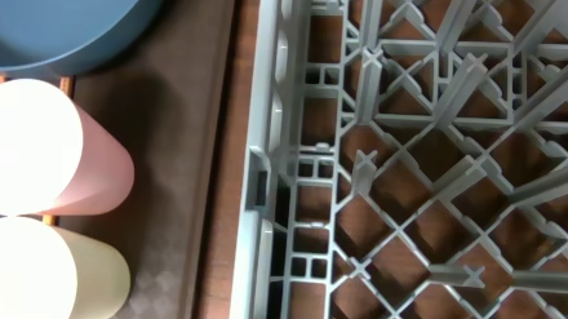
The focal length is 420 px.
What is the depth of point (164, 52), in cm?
32.2
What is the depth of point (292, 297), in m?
0.29
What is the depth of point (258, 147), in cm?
20.3
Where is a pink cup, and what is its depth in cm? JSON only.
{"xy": [41, 162], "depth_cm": 22.7}
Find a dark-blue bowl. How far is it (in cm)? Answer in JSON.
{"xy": [32, 29], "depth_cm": 33.1}
